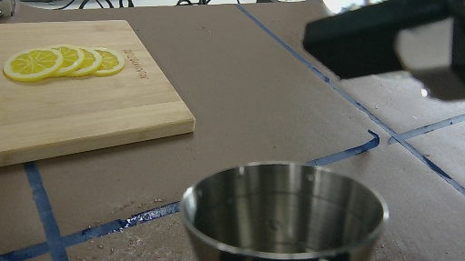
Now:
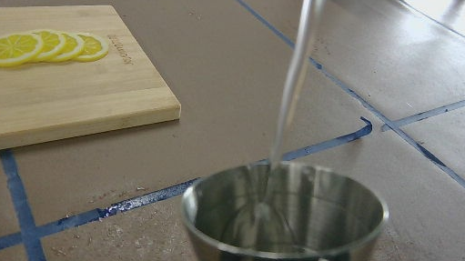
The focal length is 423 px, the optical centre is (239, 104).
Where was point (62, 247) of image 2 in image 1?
[86, 257]
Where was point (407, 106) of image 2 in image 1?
[413, 119]
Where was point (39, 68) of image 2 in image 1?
[59, 83]
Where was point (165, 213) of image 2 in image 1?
[182, 224]
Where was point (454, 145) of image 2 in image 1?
[459, 158]
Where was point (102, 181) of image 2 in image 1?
[122, 193]
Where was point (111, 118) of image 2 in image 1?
[129, 132]
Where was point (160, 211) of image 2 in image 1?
[178, 222]
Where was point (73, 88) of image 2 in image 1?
[92, 102]
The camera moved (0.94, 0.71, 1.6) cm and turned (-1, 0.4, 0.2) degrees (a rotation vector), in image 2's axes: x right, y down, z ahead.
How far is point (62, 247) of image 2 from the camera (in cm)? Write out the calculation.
Same point in image 1: (86, 257)
Lens distortion: small
With the camera's turn undone = (86, 257) rotated by (1, -0.4, -0.2) degrees = (84, 250)
Parallax in x = 84 - 62 = 22 px
Pixels from centre = 84 - 239 = -155 px
Depth = (focal length × move right - pixels from centre × move ahead) / parallax = (423 × 0.94 - (-155) × 1.6) / 22 = (397.62 - (-248)) / 22 = 645.62 / 22 = 29.3 cm
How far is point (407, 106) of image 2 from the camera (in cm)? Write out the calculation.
Same point in image 1: (413, 119)
Lens distortion: small
With the camera's turn undone = (413, 119) rotated by (1, -0.4, -0.2) degrees = (410, 111)
Parallax in y = 111 - 106 = 5 px, too small to triangulate
Estimated depth ≈ 55.0 cm
